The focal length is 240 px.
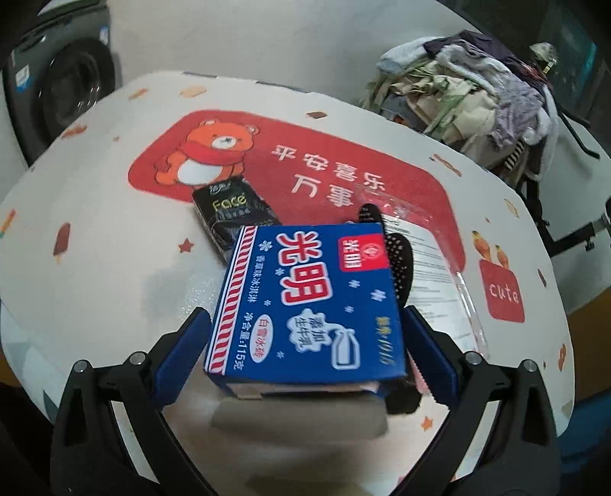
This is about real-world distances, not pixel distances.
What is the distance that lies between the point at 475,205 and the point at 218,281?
361mm

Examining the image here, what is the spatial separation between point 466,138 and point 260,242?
2.314 ft

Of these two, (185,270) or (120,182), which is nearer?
(185,270)

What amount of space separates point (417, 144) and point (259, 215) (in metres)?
0.329

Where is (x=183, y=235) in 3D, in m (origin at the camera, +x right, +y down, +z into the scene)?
(-0.094, -0.007, 0.162)

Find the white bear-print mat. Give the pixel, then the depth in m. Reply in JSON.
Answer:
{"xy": [114, 236], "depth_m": 0.146}

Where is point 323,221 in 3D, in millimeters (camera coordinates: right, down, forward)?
(15, -20, 200)

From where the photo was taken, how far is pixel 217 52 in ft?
2.305

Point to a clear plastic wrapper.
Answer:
(431, 260)

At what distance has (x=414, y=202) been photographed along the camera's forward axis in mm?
249

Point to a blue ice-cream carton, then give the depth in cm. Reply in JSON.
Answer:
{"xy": [308, 301], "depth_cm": 9.6}

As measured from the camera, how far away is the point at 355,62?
78.6cm

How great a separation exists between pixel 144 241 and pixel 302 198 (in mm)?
141

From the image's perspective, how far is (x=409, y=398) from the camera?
4.47 inches

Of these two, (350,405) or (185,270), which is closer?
(350,405)

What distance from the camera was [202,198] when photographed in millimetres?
164

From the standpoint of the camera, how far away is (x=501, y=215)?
0.995 feet

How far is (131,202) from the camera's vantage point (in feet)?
0.550

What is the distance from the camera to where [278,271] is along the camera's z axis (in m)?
0.108

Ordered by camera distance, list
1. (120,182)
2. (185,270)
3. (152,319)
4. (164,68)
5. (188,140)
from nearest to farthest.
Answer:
(152,319) → (185,270) → (120,182) → (188,140) → (164,68)
